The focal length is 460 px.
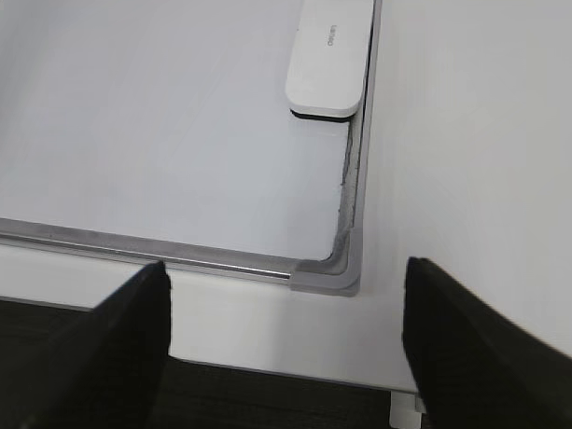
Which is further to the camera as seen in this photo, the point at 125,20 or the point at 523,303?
the point at 125,20

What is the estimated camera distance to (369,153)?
0.378 meters

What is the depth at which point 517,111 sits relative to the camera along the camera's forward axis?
0.389m

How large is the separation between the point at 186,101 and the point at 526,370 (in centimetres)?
38.1

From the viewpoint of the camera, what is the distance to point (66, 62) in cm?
43.5

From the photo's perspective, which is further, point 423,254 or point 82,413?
point 423,254

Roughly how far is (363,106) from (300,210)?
11.2cm

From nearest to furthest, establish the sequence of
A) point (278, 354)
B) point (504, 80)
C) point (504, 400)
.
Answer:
point (504, 400) < point (278, 354) < point (504, 80)

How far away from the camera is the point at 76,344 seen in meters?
0.083

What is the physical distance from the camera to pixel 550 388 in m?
0.066

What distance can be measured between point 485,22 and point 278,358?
36.4cm

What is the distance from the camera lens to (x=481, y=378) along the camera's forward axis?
0.077 m

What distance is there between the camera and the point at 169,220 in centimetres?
35.8

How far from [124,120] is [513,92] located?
1.121ft

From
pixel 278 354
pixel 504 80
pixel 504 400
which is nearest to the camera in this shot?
pixel 504 400

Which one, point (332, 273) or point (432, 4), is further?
point (432, 4)

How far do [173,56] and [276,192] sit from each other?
0.590ft

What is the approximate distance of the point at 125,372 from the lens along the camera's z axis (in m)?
0.093

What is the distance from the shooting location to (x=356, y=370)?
30.8cm

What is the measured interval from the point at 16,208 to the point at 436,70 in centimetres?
37.6

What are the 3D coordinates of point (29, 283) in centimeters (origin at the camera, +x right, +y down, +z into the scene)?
(-19.0, 5.0, 34.6)

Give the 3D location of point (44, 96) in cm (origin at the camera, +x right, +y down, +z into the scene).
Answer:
(-22.0, -10.8, 41.8)

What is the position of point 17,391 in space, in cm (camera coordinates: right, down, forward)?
(-3.9, 2.6, 6.9)
